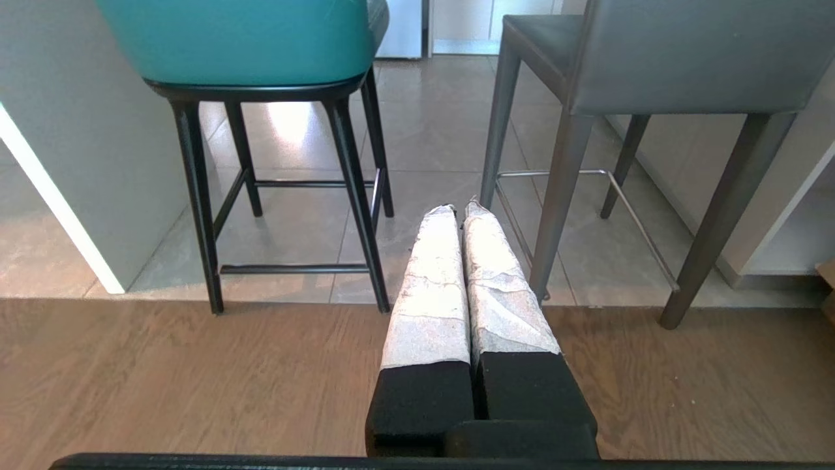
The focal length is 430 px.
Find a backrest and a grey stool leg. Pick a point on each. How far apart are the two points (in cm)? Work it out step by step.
Backrest: at (192, 41), depth ≈ 58.3 cm
Grey stool leg: at (766, 128), depth ≈ 67.5 cm
Offset across the image ≈ 87.2 cm
Depth offset = 67.5 − 58.3 = 9.2 cm
Total distance = √(offset across the image² + depth offset²) = √(87.2² + 9.2²) = 87.7 cm
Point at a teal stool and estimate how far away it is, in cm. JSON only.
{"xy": [230, 51], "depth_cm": 59.4}
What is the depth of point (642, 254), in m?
1.182
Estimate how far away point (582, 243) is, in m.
1.220
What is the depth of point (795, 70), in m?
0.607
